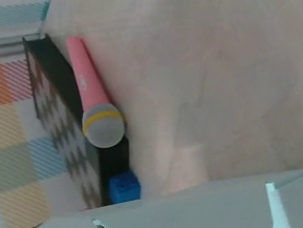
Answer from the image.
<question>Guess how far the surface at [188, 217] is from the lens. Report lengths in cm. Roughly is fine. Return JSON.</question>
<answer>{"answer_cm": 20}</answer>
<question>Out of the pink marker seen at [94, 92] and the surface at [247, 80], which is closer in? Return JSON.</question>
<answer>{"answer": "surface at [247, 80]"}</answer>
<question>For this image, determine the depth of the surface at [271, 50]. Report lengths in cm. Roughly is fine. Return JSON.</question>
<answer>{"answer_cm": 26}</answer>
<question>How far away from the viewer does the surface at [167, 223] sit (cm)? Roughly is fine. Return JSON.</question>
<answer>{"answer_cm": 20}</answer>
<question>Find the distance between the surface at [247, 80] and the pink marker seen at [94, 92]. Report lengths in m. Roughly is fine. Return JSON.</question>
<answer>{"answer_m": 0.30}</answer>
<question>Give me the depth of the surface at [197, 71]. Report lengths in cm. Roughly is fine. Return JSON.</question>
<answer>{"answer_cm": 35}</answer>
